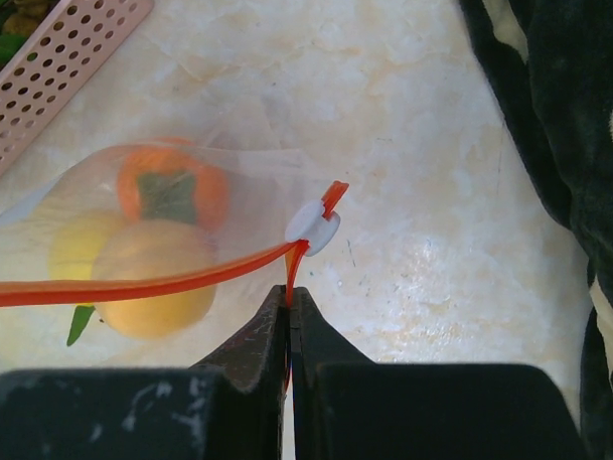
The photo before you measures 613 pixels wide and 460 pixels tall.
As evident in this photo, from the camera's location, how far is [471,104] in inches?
12.72

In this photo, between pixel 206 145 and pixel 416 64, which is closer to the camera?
pixel 416 64

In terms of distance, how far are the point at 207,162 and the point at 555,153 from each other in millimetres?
268

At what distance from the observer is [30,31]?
0.277 metres

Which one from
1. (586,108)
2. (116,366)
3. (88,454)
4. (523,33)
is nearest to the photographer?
(88,454)

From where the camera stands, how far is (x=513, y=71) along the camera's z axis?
1.009 ft

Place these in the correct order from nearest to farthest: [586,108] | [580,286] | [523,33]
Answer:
[586,108], [523,33], [580,286]

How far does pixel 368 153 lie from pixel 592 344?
242 millimetres

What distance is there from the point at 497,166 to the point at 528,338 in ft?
0.490

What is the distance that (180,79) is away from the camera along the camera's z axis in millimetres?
343

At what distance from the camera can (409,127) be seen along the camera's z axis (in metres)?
0.329

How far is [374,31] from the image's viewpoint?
0.325 m

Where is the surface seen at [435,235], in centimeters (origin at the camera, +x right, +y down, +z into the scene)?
(10.9, 0.4, 33.5)

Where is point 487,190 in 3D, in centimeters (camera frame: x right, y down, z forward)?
(15.0, -3.3, 32.8)

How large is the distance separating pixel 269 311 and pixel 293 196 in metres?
0.234

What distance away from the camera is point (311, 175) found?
0.339m

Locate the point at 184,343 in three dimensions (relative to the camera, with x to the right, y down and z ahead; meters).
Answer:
(-0.114, 0.106, 0.364)

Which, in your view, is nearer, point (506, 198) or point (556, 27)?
point (556, 27)

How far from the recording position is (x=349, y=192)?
1.110ft

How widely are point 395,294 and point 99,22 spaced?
1.056 ft

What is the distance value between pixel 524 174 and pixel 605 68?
0.122 metres

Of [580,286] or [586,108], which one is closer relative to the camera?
[586,108]

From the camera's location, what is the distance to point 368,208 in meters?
0.338
